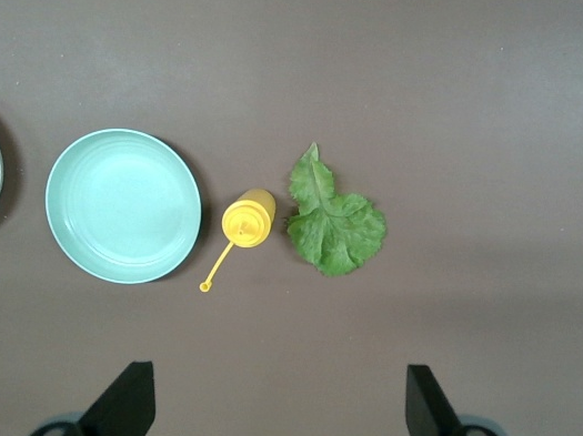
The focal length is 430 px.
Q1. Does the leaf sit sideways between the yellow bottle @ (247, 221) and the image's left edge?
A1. No

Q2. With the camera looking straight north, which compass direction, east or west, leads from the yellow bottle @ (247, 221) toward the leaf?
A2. East

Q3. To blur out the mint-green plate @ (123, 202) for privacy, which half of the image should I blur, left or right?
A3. Left

